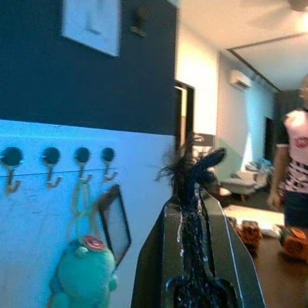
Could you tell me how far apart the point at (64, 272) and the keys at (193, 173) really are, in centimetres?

23.5 centimetres.

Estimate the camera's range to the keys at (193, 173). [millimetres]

99 millimetres.

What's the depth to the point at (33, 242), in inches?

9.9 inches.

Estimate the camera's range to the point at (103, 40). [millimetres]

342 millimetres.

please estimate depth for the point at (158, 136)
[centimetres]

43.9 centimetres.

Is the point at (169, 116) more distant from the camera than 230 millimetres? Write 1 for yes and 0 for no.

1

